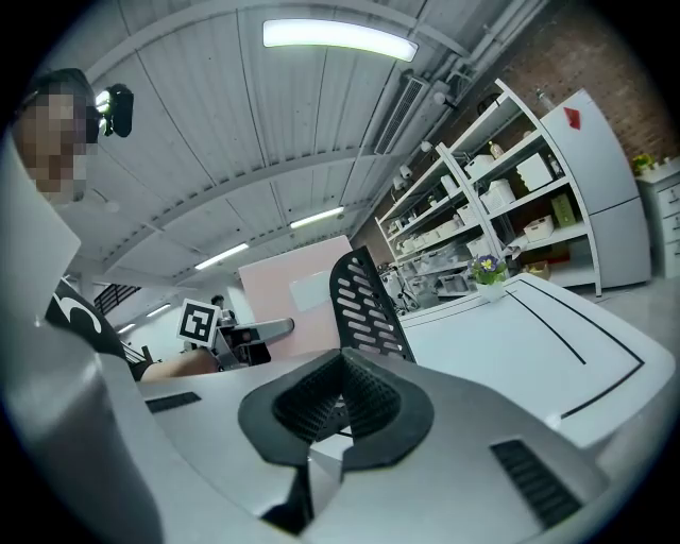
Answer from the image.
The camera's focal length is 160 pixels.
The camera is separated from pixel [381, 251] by 496.3 centimetres.
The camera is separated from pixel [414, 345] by 42.9 centimetres.
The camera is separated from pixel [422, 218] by 227.7 centimetres.
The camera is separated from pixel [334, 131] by 181.2 centimetres.
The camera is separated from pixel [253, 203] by 258.2 centimetres.
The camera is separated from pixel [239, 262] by 469.4 centimetres.
